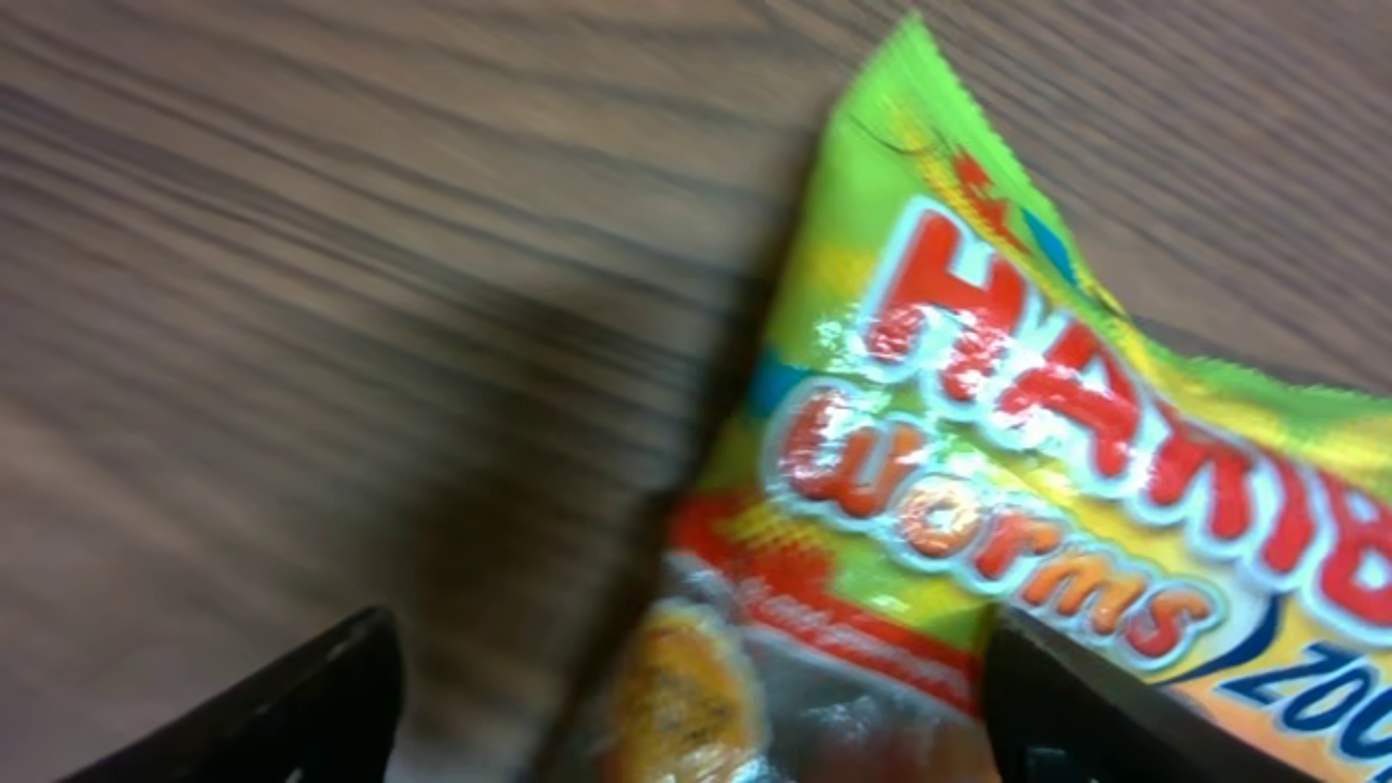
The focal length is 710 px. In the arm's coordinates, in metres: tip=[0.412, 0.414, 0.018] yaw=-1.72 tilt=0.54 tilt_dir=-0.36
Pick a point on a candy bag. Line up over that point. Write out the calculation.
Candy bag: at (979, 455)
Going straight down, the gripper lands at: (687, 647)
Offset right in the image: about 0.035 m
Offset up in the image: about 0.025 m
Image right, in the arm's axes = (cos(yaw), sin(yaw)) = (cos(-1.72), sin(-1.72)) = (-0.149, -0.989)
Image up, in the arm's axes = (-sin(yaw), cos(yaw)) = (0.989, -0.149)
Move = offset right * image right + offset up * image up = 0.035 * (-0.149, -0.989) + 0.025 * (0.989, -0.149) = (0.020, -0.038) m
Target = tip + move = (0.412, 0.414) + (0.020, -0.038) = (0.432, 0.376) m
Distance to move = sqrt(0.020^2 + (-0.038)^2) = 0.043 m
Already lined up (within 0.02 m)? 0.043 >= 0.02, so no
